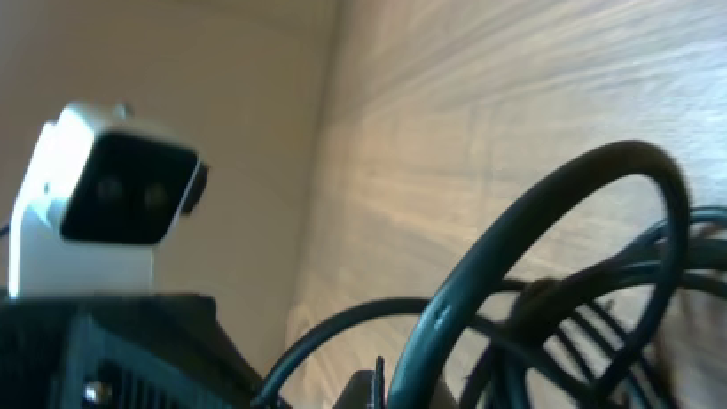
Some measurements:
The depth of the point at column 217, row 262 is 0.977 metres.
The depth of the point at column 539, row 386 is 0.279 metres.
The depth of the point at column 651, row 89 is 0.230 metres.
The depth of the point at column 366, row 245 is 0.607 metres.
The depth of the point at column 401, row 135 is 0.543 metres.
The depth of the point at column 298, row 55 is 0.965 metres.
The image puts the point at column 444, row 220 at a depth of 0.418 metres.
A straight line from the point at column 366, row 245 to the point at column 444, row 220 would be 0.200 metres long.
